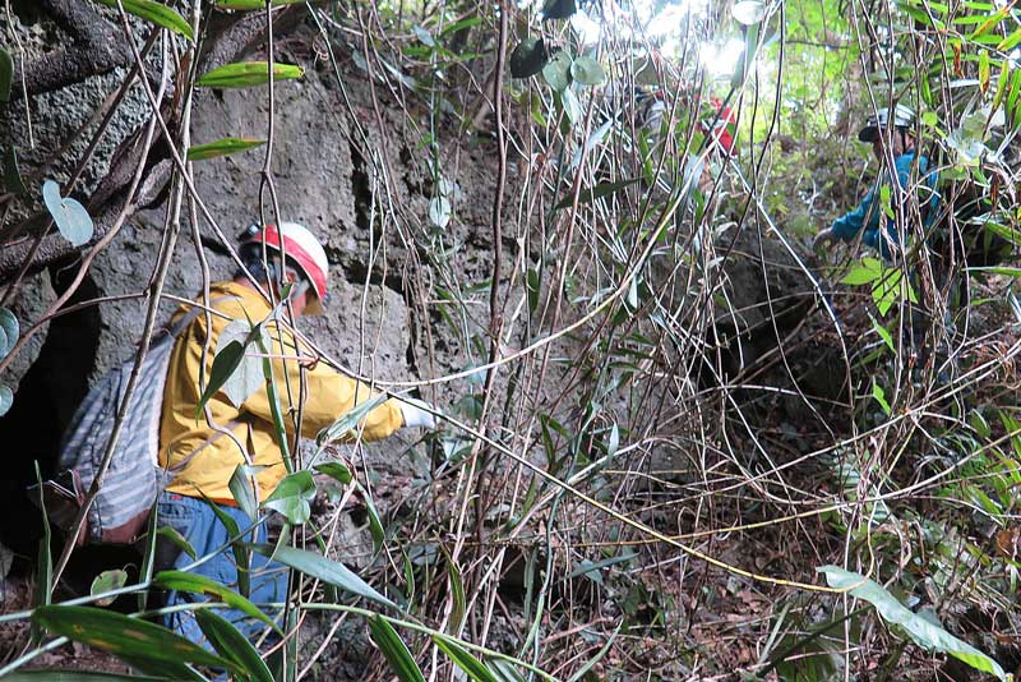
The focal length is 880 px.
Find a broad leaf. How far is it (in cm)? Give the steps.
Location: (124, 636)
Edge pixels: (32, 613), (234, 667)
Apparent span = sqrt((234 - 32)^2 + (667 - 613)^2) = 209 px
Physical span ≈ 23.9 cm
Depth = focal length * physical span / apparent span = 880 * 23.9 / 209 = 100.6 cm
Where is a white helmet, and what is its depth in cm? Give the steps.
Location: (300, 256)
Edge pixels: (275, 225), (326, 294)
Apparent span = sqrt((326 - 275)^2 + (294 - 225)^2) = 86 px
Physical span ≈ 25.4 cm
Depth = focal length * physical span / apparent span = 880 * 25.4 / 86 = 259.9 cm
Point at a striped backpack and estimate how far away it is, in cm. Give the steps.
Location: (128, 450)
Edge pixels: (79, 542), (197, 307)
Apparent span = sqrt((197 - 79)^2 + (542 - 307)^2) = 263 px
Physical span ≈ 63.3 cm
Depth = focal length * physical span / apparent span = 880 * 63.3 / 263 = 211.8 cm
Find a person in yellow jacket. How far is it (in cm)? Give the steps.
Location: (248, 422)
Edge pixels: (186, 636), (301, 226)
Apparent span = sqrt((301 - 186)^2 + (636 - 226)^2) = 426 px
Physical span ≈ 108.8 cm
Depth = focal length * physical span / apparent span = 880 * 108.8 / 426 = 224.8 cm
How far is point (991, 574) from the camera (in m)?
2.411
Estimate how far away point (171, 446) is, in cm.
211.5
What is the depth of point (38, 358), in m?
3.025
